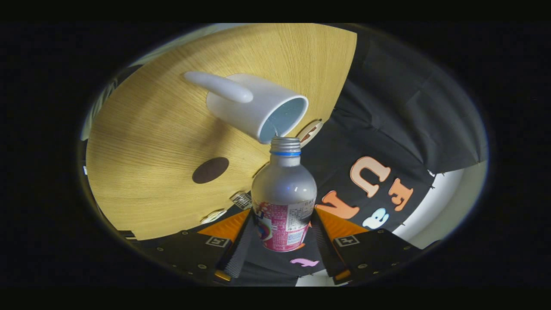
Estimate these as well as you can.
What's the depth of the spot at pixel (259, 111) in this frame? Report lengths in inches. 3.7 inches.
Please report the distance between the lens and the spot at pixel (261, 191). Report lengths in inches. 4.4 inches.
Which one is closer to the lens, the spot at pixel (328, 234) or the spot at pixel (167, 153), in this image? The spot at pixel (328, 234).
At what distance from the camera does the spot at pixel (299, 211) appear? Report lengths in inches. 4.4 inches.
